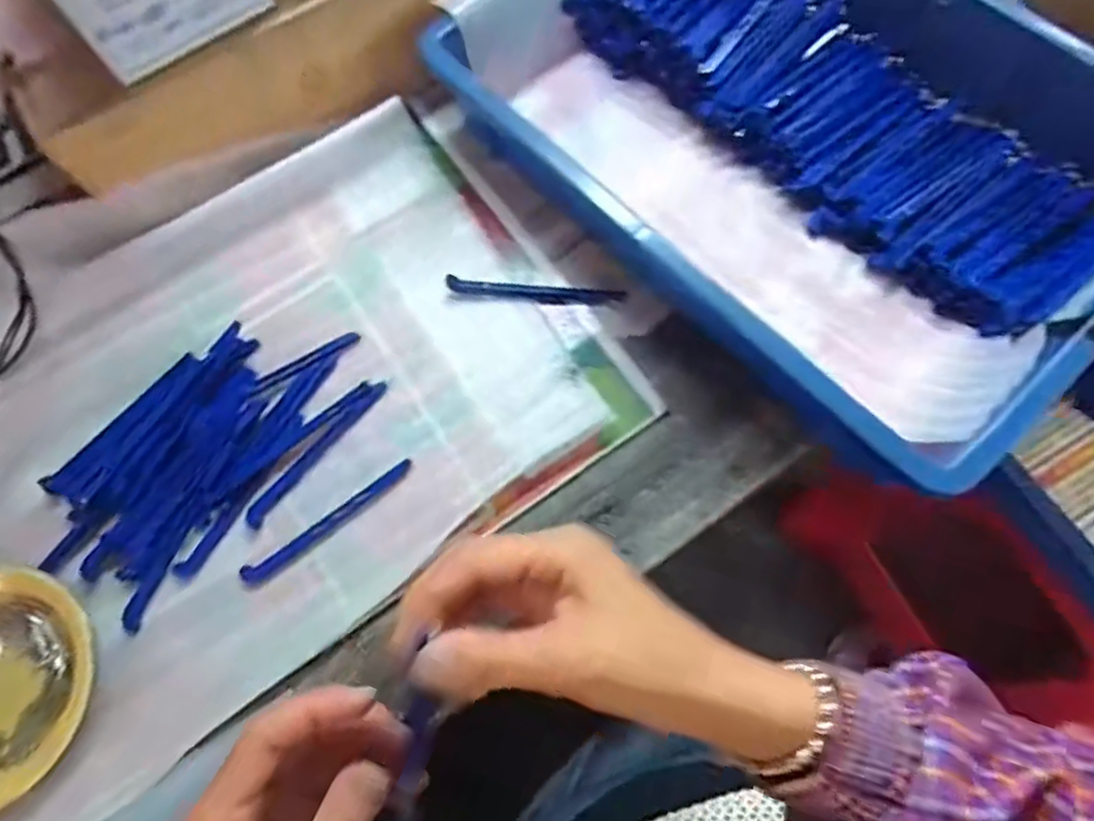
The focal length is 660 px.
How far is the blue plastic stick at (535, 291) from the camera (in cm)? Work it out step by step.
Endpoints: (445, 284), (623, 301)
True span ≈ 12.7 cm
Span in pixels = √((623 - 445)² + (301 - 284)²) = 179 px
Depth = focal length × true span / span in pixels = 660 × 12.7 / 179 = 46.8 cm
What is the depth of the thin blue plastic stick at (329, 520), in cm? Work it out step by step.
Endpoints: (242, 581), (410, 469)
True span ≈ 12.9 cm
Span in pixels = √((410 - 242)² + (581 - 469)²) = 202 px
Depth = focal length × true span / span in pixels = 660 × 12.9 / 202 = 42.1 cm
